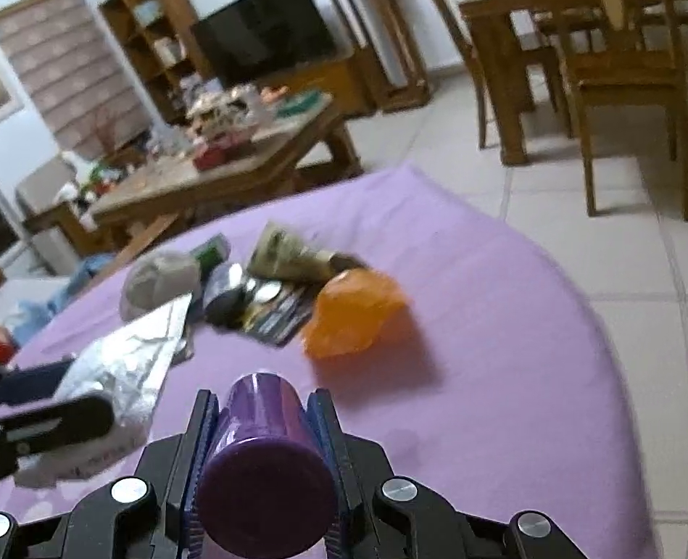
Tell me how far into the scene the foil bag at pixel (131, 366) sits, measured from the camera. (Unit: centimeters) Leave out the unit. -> 17.3
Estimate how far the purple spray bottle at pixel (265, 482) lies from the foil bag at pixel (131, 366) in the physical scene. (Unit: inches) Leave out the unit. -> 5.0
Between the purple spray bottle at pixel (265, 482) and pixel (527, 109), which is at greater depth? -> pixel (527, 109)
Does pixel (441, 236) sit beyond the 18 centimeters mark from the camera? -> Yes.
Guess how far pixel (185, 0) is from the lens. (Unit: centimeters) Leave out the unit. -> 337.0
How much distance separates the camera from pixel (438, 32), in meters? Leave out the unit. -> 2.991
